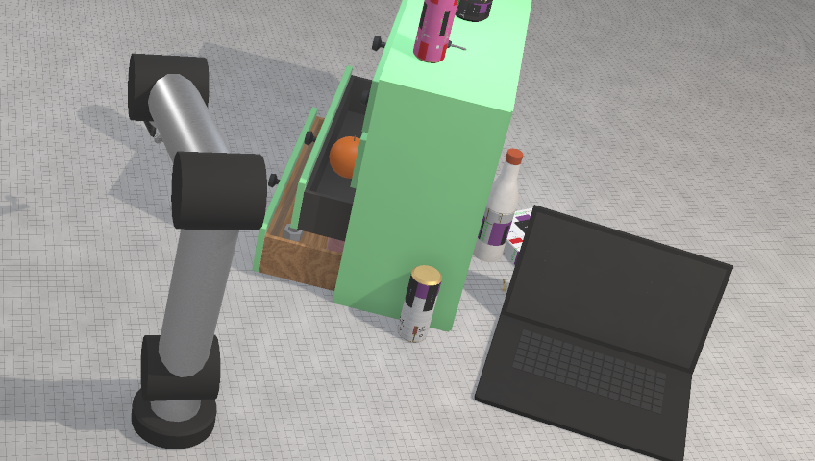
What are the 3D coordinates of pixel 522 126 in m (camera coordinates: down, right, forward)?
(-0.235, 0.259, 2.959)

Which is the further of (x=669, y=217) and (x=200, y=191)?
(x=669, y=217)

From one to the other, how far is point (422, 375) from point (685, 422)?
17.85 inches

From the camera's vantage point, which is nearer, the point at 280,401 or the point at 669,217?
the point at 280,401

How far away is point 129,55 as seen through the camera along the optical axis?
2.871 meters

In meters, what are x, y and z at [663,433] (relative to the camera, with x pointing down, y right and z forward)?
(0.338, 0.427, 2.184)

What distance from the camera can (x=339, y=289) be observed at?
7.521 ft

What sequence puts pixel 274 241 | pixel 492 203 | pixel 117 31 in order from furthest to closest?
1. pixel 117 31
2. pixel 492 203
3. pixel 274 241

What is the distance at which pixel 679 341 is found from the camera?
2.310 metres

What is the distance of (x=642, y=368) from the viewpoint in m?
2.313

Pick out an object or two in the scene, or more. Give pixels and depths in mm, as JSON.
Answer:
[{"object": "bottle", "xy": [499, 210], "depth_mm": 2436}]

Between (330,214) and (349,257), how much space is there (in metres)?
0.083

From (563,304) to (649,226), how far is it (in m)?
0.474

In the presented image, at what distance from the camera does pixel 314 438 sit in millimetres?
2032

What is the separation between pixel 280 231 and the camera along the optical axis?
2.427 m

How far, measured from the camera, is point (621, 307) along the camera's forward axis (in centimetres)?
230.9

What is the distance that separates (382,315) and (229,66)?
0.870 metres

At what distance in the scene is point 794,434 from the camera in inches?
89.28
